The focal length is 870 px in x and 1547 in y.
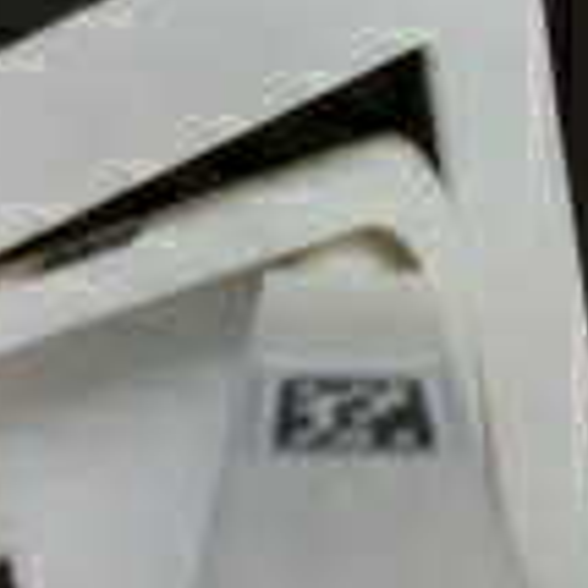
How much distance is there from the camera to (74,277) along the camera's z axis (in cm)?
16.4

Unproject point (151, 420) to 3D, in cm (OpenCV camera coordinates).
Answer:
(-3.1, 1.5, 19.2)

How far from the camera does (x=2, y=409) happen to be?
0.194 meters

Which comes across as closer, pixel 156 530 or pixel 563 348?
pixel 563 348

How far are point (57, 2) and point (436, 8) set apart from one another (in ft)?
0.270

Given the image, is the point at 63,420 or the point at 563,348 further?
the point at 63,420

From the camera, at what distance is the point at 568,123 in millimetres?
181

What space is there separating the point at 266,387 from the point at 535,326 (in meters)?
0.060

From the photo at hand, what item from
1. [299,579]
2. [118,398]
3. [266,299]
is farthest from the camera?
[118,398]

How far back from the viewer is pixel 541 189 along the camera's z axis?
0.156m

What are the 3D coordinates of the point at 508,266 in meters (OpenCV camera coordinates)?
(0.039, -0.003, 0.158)

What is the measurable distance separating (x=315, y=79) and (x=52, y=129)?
0.161ft

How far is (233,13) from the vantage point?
0.156 meters

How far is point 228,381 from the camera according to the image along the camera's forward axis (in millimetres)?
190

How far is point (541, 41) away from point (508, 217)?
0.061 feet

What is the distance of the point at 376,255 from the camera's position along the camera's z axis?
0.163 meters

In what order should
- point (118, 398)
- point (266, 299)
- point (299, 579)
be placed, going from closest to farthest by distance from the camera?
point (299, 579) → point (266, 299) → point (118, 398)

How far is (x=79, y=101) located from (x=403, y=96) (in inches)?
2.48

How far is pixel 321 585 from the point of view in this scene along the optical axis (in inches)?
3.37

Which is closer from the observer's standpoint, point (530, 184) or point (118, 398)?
point (530, 184)

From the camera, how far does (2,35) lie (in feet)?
0.612

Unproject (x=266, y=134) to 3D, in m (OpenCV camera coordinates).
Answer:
(-0.006, -0.018, 0.174)
